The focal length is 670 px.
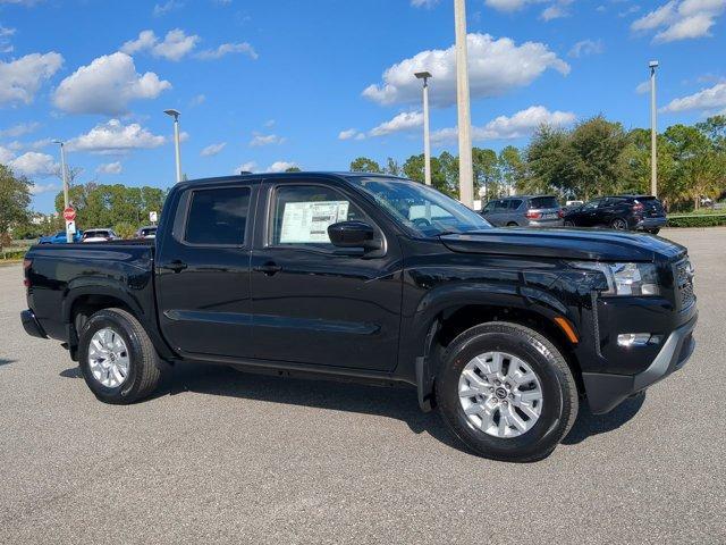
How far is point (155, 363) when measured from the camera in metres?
5.67

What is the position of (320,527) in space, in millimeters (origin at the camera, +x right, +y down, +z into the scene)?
(-214, 1280, 3391)

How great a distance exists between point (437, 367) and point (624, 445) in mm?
1291

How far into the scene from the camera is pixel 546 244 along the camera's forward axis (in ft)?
13.4

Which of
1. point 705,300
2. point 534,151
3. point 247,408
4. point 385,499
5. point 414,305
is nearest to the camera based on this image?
point 385,499

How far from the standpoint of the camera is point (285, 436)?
4766mm

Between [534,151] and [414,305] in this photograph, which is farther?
[534,151]

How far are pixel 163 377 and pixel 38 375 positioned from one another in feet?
4.47

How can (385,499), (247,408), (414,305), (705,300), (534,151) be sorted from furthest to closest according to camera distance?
1. (534,151)
2. (705,300)
3. (247,408)
4. (414,305)
5. (385,499)

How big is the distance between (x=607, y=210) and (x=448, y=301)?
23202 mm

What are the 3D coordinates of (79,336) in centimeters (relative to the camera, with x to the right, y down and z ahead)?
(-251, 57, 599)

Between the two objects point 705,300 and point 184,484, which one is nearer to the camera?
point 184,484

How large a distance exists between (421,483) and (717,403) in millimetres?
2664

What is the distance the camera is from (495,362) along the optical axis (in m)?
4.16

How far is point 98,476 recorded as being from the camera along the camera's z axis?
13.7 feet

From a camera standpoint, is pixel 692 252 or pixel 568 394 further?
pixel 692 252

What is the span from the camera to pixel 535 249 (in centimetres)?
405

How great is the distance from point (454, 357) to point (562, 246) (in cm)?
95

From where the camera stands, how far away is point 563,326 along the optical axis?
396 cm

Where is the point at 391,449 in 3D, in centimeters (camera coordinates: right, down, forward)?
(19, 117, 446)

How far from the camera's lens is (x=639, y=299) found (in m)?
3.90

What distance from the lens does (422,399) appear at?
14.3ft

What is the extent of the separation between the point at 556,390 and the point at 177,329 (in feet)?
9.86
